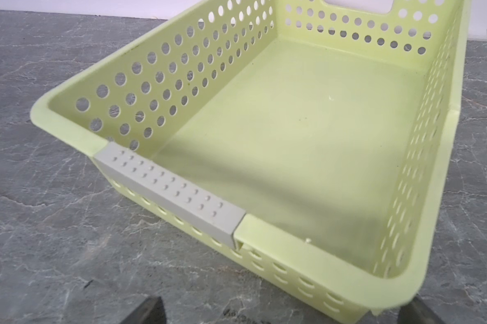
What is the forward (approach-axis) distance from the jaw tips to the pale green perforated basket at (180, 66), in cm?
18.1 centimetres ahead.
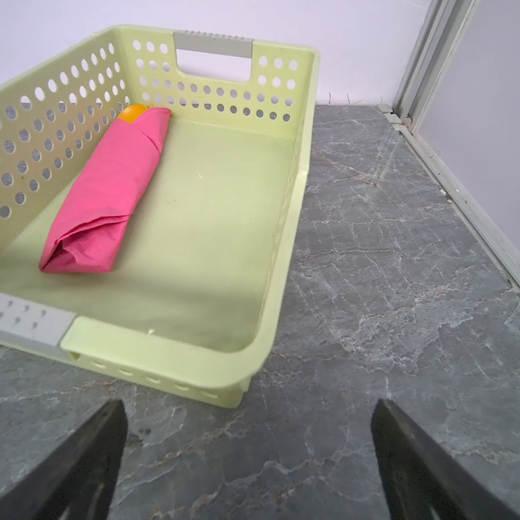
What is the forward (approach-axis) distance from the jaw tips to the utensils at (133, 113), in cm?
26.4 centimetres ahead.
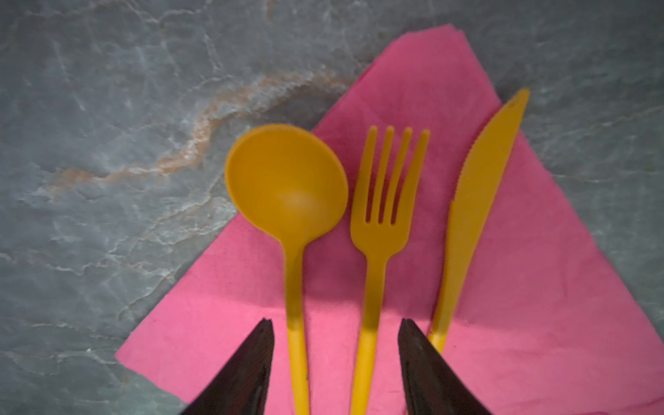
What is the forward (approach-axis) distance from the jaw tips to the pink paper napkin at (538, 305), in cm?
0.5 centimetres ahead.
